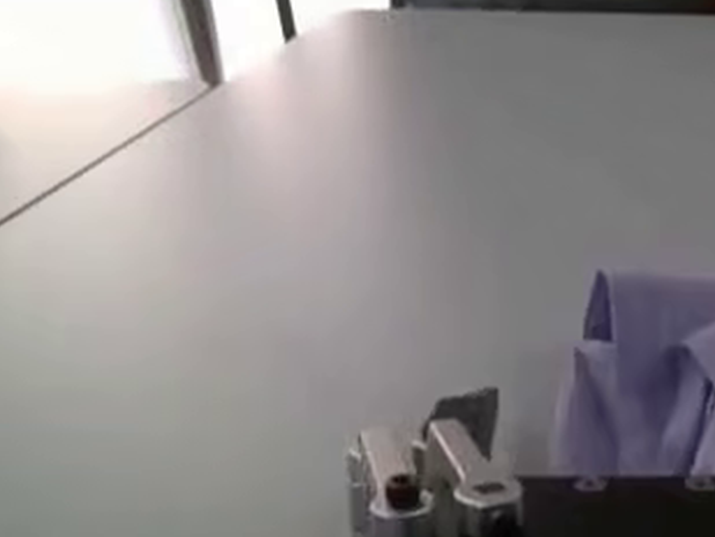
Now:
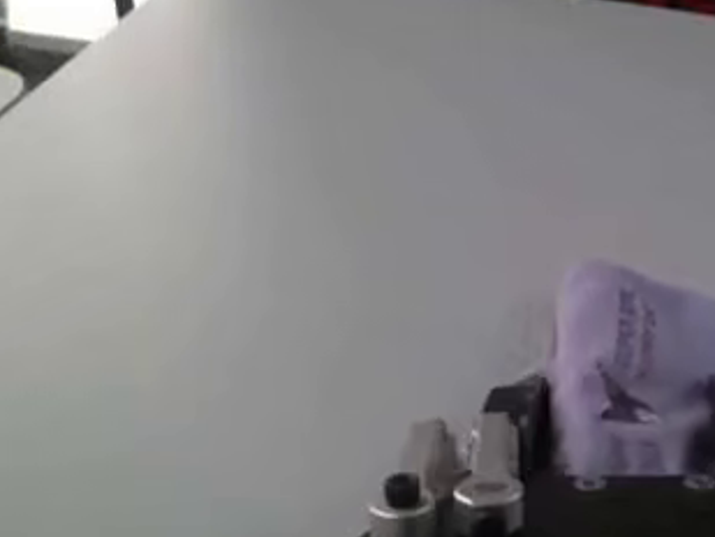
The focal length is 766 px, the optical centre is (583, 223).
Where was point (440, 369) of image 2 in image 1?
[429, 202]
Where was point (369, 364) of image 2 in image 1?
[385, 200]
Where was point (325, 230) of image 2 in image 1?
[375, 144]
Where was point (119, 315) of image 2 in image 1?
[246, 183]
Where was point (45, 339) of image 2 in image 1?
[205, 193]
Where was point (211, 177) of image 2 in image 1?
[311, 123]
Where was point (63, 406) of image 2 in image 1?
[211, 217]
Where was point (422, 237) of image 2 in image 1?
[437, 144]
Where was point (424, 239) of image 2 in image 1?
[438, 145]
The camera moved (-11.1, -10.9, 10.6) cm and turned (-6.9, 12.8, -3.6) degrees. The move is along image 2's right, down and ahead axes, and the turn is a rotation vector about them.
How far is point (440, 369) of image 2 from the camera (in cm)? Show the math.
In image 1: (429, 202)
Lens distortion: small
Without the rotation = (429, 202) rotated by (6.9, -12.8, 3.6) degrees = (241, 87)
Shift in y = 87 - 369 = -282 px
Pixels from centre = 87 - 223 = -136 px
Depth = (focal length × move down - pixels from centre × move ahead) / shift = (766 × (-10.9) - (-136) × 10.6) / (-282) = (-8349.4 - (-1441.6)) / (-282) = -6907.8 / (-282) = 24.5 cm
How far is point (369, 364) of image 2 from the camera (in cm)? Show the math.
In image 1: (385, 200)
Lens distortion: small
Without the rotation = (385, 200) rotated by (6.9, -12.8, 3.6) degrees = (189, 81)
Shift in y = 81 - 364 = -283 px
Pixels from centre = 81 - 223 = -142 px
Depth = (focal length × move down - pixels from centre × move ahead) / shift = (766 × (-10.9) - (-142) × 10.6) / (-283) = (-8349.4 - (-1505.2)) / (-283) = -6844.2 / (-283) = 24.2 cm
